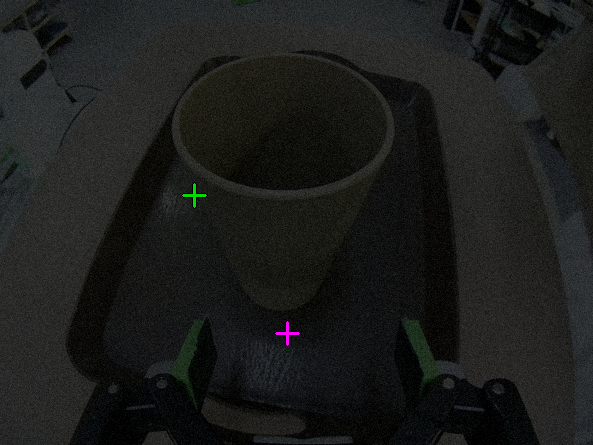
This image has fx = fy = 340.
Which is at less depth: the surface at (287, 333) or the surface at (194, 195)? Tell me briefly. The nearer one is the surface at (287, 333).
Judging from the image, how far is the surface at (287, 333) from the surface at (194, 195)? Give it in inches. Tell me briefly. 5.8 inches or so.
